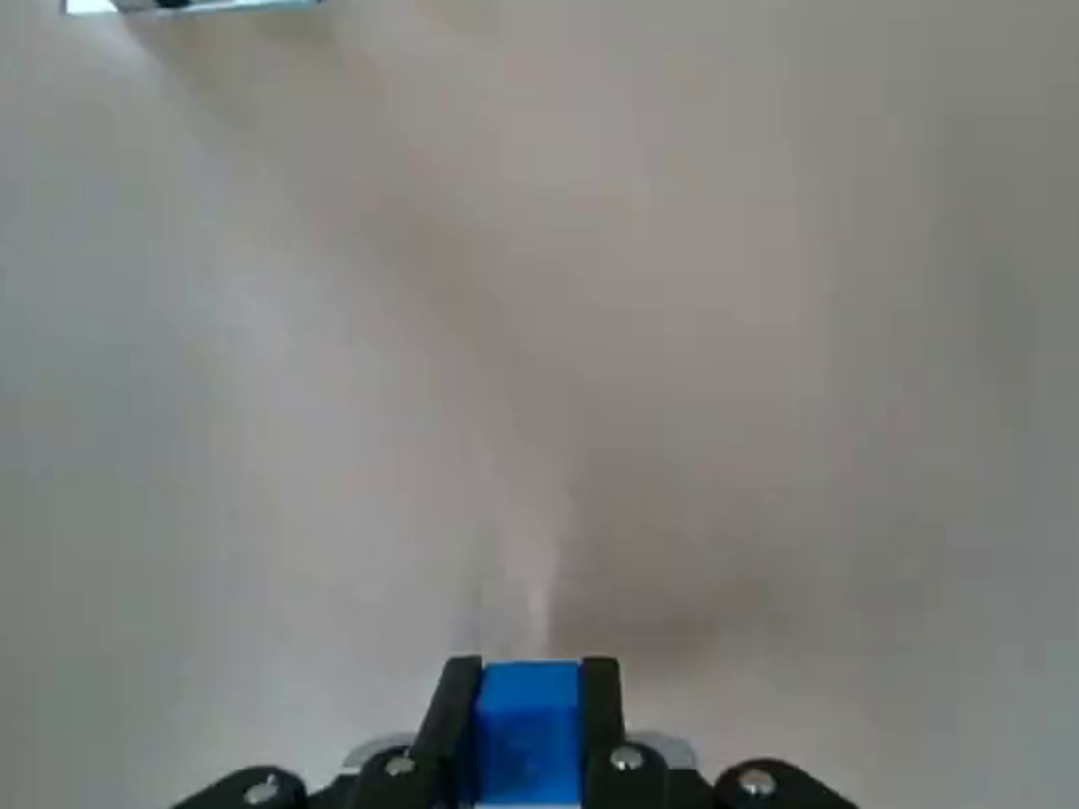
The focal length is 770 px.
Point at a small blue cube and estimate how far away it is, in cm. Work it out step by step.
Pixel: (530, 698)
Opposite edges: (528, 663), (528, 804)
Size in pixels = 804 − 663 = 141 px
Physical size ≈ 2.6 cm
Depth = focal length × physical size ÷ size in pixels = 770 × 2.6 ÷ 141 = 14.2 cm
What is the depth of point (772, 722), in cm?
17.4
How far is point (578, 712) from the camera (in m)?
0.130
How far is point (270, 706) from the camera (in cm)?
18.5
